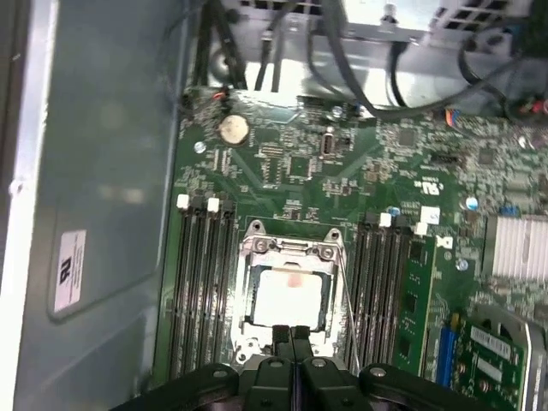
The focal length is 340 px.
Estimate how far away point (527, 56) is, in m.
0.194
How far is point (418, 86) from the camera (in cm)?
25.4
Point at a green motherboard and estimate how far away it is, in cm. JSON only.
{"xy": [385, 205], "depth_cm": 24.1}
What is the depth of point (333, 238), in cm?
24.0
